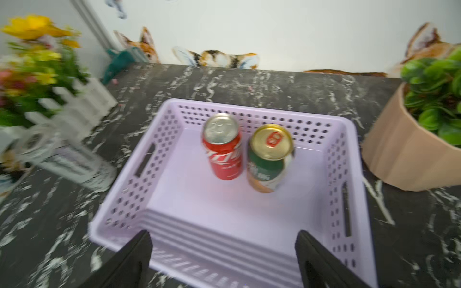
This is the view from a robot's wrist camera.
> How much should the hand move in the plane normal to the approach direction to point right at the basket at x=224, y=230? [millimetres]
Right 1 mm, down 154 mm.
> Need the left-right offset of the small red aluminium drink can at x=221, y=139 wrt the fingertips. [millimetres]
Left 5 mm.
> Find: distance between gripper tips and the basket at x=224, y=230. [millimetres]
198 mm.
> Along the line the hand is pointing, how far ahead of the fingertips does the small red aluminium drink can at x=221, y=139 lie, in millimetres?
149 mm.
